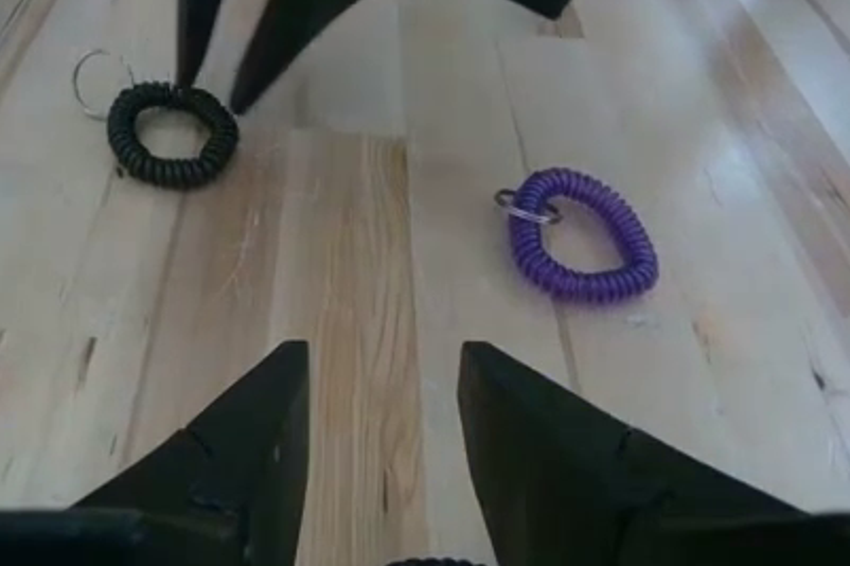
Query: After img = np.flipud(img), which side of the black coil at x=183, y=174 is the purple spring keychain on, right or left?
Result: right
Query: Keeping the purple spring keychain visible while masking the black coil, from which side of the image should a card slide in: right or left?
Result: left
